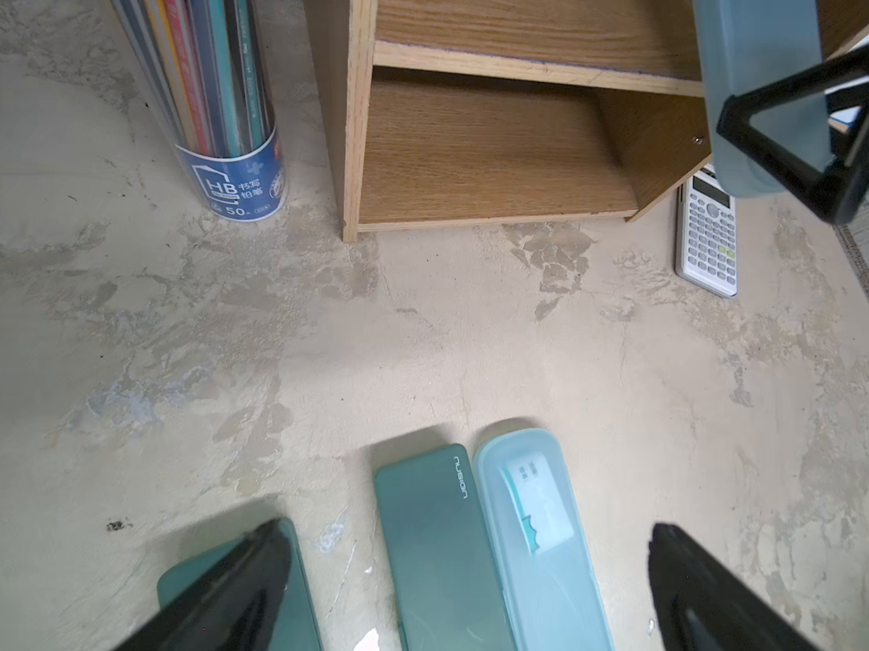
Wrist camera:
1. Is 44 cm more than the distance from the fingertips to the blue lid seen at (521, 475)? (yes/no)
yes
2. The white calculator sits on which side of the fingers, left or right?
right
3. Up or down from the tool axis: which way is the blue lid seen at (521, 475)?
down
